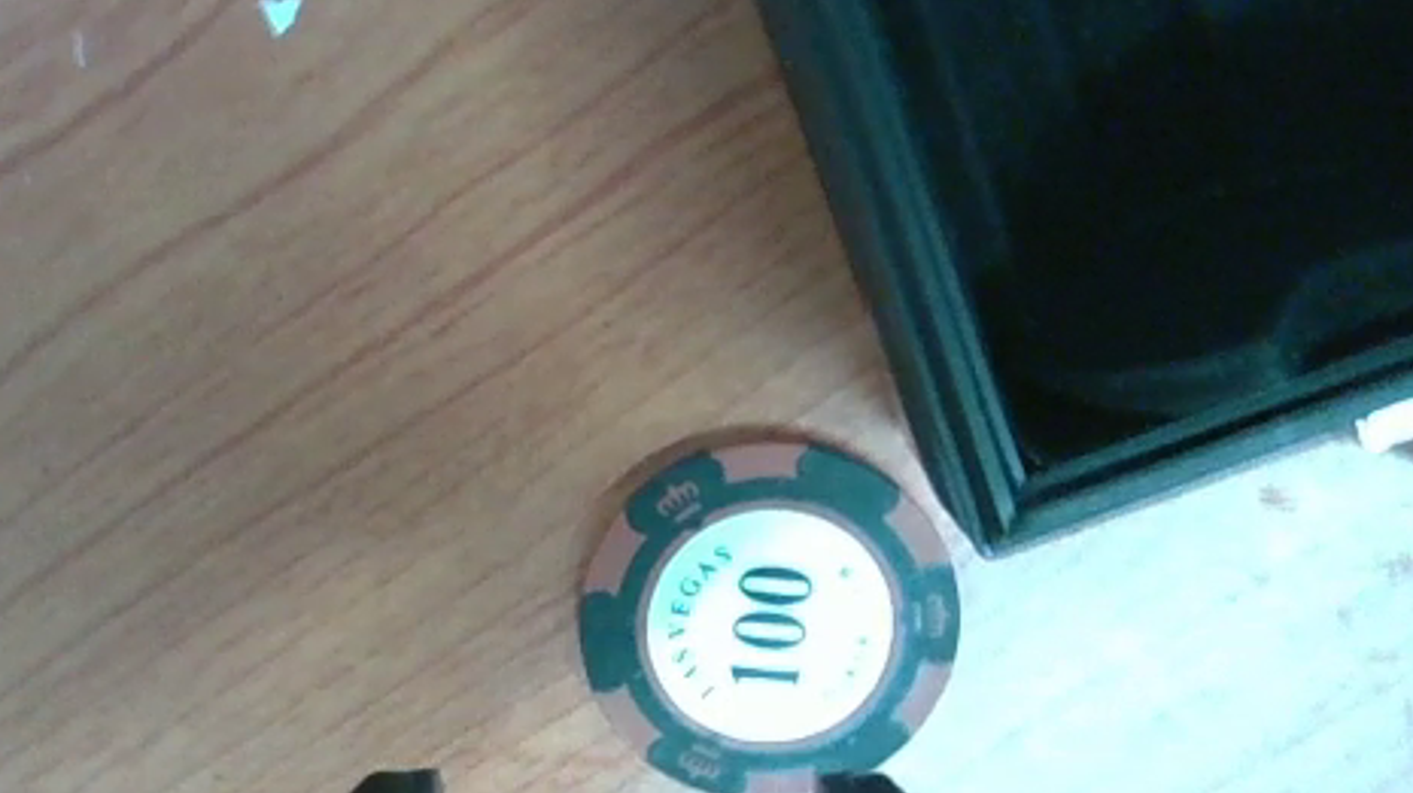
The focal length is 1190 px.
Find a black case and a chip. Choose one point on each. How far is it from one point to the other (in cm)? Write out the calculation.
Black case: pixel (1186, 1), depth ≈ 10.3 cm
Chip: pixel (767, 584), depth ≈ 12.5 cm
Difference in the image plane ≈ 6.4 cm
Depth difference = 12.5 − 10.3 = 2.2 cm
Total distance = √(difference in the image plane² + depth difference²) = √(6.4² + 2.2²) = 6.8 cm
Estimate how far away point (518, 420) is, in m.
0.123
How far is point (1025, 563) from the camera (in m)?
0.126
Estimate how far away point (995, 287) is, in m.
0.093
